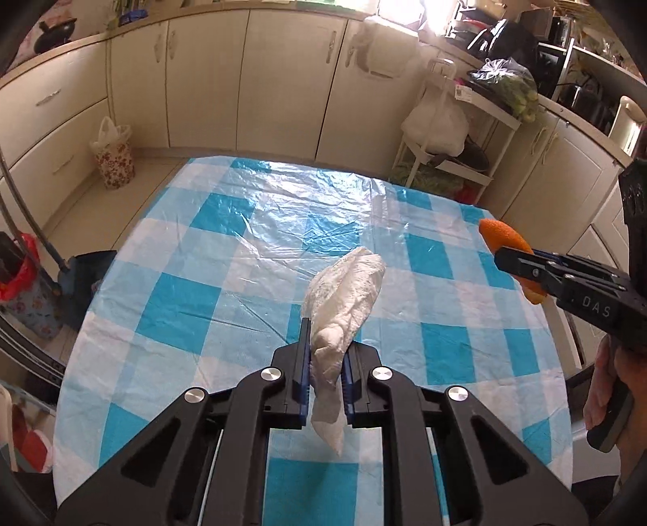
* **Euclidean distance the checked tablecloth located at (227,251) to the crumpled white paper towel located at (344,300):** 139 mm
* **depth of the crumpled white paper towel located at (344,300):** 104 mm
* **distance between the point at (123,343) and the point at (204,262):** 97 mm
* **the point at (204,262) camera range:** 193 mm
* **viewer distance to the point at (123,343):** 130 mm
